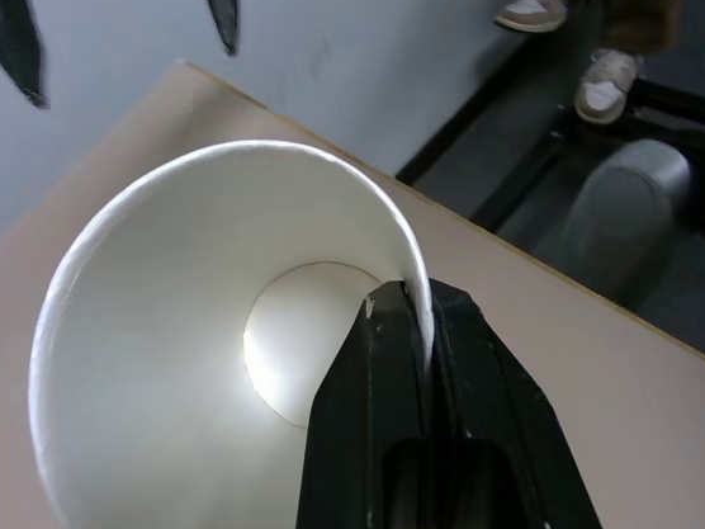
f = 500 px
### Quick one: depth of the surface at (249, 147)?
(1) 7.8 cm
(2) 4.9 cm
(1) 7.8 cm

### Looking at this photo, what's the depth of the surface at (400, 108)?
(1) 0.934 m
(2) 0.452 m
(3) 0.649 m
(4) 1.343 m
(1) 0.934 m

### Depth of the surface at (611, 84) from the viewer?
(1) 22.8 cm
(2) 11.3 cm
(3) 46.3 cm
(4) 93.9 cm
(4) 93.9 cm

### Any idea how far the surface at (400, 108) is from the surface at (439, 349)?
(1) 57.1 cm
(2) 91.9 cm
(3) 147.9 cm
(2) 91.9 cm

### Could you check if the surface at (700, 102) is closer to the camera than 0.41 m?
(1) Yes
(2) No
(2) No

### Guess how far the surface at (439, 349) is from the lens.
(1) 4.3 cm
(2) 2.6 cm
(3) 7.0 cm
(3) 7.0 cm

